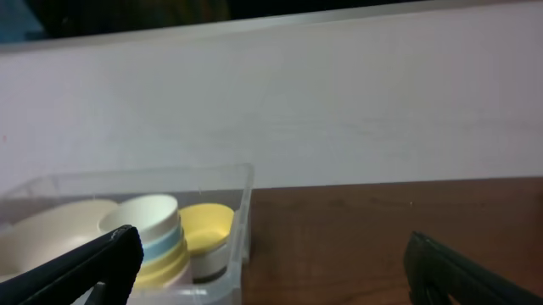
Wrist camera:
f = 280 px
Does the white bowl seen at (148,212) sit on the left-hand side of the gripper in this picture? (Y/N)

Y

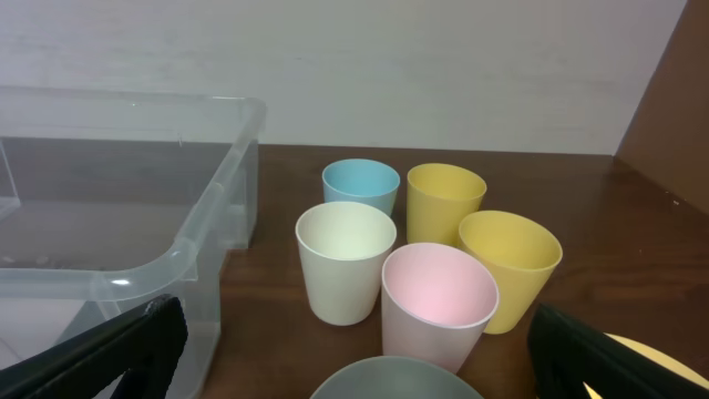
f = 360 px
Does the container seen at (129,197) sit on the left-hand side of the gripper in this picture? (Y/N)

Y

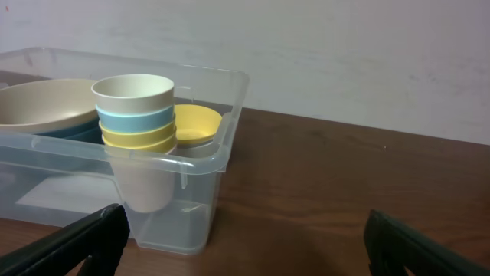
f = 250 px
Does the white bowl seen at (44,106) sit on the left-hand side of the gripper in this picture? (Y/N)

Y

